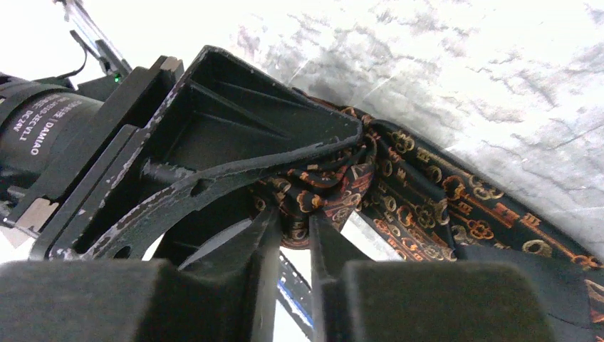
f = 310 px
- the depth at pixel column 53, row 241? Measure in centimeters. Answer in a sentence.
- Pixel column 53, row 241 sits 8.3 cm from the camera.
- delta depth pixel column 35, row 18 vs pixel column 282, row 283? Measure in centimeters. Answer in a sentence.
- Along the viewing axis, pixel column 35, row 18 lies beyond pixel column 282, row 283 by 20.8 cm.
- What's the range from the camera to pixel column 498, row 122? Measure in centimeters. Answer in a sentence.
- From the lens, pixel column 498, row 122 is about 10.9 cm away.
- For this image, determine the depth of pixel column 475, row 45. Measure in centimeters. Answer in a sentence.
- The camera is separated from pixel column 475, row 45 by 10.4 cm.
